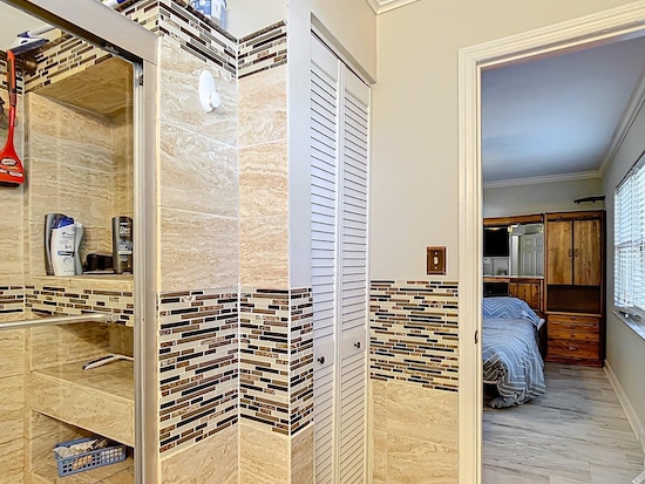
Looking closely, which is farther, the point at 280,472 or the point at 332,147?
the point at 332,147

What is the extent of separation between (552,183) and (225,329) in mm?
5800

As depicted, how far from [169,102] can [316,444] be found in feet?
4.04

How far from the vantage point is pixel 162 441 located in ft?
3.56

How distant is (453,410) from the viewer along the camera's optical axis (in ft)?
5.49

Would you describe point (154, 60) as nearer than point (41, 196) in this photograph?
Yes

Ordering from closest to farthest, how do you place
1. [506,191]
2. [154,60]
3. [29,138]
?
[154,60] → [29,138] → [506,191]

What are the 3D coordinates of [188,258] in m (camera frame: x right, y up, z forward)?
(-0.38, -0.05, 1.17)

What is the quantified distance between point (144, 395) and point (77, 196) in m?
0.75

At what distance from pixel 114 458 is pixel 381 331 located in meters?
1.12

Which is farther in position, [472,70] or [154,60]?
[472,70]

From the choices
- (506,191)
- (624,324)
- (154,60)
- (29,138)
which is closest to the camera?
(154,60)

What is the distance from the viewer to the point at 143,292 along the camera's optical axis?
1083 millimetres

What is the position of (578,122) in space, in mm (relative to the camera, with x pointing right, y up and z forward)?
(2241, 1043, 3714)

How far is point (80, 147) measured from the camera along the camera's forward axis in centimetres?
143

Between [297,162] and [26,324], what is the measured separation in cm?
91

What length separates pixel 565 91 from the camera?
3062 millimetres

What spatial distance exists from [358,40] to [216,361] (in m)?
1.37

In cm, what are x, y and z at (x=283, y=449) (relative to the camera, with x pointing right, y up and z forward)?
(-12, -63, 123)

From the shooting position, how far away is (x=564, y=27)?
1.56 metres

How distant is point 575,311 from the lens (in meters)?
5.38

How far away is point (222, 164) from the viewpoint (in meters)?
1.29

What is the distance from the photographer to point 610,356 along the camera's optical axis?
4627 millimetres
